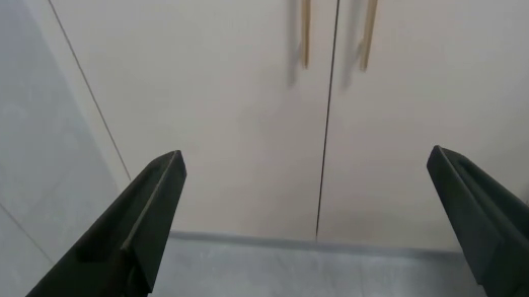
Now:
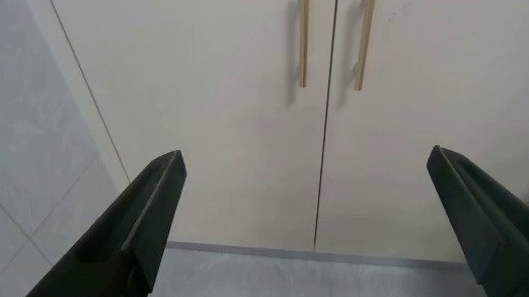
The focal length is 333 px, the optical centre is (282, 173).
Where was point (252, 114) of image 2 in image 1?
[252, 97]
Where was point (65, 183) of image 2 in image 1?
[59, 170]
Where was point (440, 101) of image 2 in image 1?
[449, 83]
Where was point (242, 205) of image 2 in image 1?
[243, 194]
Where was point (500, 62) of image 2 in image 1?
[513, 40]
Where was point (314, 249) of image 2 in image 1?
[316, 239]
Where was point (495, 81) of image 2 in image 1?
[507, 61]
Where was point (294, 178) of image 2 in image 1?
[296, 166]
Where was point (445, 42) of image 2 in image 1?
[455, 18]
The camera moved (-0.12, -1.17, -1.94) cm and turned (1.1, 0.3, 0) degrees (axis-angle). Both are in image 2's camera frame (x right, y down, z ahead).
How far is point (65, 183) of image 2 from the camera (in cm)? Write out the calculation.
In image 1: (59, 170)
Lens distortion: small
Corrected for the turn = (59, 170) rotated by (-1.1, -0.3, 0) degrees = (56, 176)
Disparity in x = 56 − 65 = -9 px, too small to triangulate
Depth by eye ≈ 55.3 cm
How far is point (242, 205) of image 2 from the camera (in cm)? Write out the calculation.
In image 1: (243, 194)
Lens distortion: small
Corrected for the turn = (243, 194) rotated by (-1.1, -0.3, 0) degrees = (241, 200)
Disparity in y = 200 − 205 = -5 px, too small to triangulate
Depth by eye ≈ 69.4 cm
